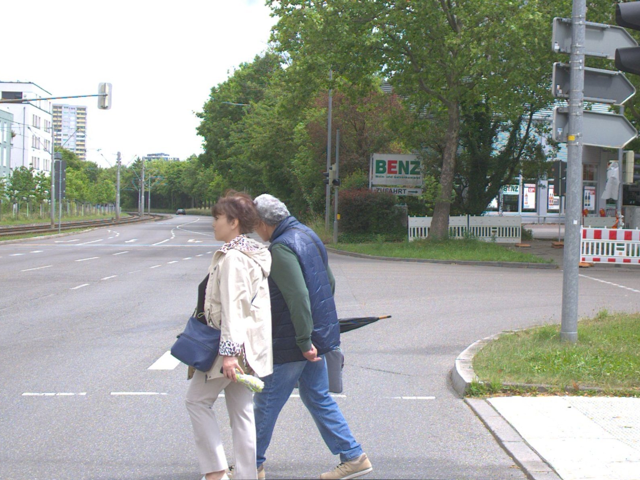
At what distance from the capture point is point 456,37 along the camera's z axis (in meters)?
50.4

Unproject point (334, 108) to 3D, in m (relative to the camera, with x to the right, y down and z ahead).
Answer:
(0.63, -5.65, 59.06)

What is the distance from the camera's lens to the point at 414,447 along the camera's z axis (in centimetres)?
916

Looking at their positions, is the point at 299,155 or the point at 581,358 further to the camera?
the point at 299,155

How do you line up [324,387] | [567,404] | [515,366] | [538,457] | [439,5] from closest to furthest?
[324,387] < [538,457] < [567,404] < [515,366] < [439,5]

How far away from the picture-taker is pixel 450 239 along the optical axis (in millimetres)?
46246

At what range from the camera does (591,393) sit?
1097 cm

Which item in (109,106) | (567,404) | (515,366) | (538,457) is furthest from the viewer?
(109,106)

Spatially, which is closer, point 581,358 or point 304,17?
point 581,358

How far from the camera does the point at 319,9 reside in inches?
1616

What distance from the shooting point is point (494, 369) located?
11.9 m

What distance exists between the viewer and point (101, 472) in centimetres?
809

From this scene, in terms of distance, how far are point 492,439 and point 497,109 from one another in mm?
42042

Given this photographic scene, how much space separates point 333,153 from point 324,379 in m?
51.7

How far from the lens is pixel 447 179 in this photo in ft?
150

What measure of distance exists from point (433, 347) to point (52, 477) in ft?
25.3

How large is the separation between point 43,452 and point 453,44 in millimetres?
37693

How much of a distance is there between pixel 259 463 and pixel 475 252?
3433 cm

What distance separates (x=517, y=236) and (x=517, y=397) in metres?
37.9

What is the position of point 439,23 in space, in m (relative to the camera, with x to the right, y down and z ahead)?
(3.73, -6.74, 42.78)

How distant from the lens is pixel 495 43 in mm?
40048

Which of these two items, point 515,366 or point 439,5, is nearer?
point 515,366

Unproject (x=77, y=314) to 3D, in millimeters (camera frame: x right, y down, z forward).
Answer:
(-3332, 1013, 18815)
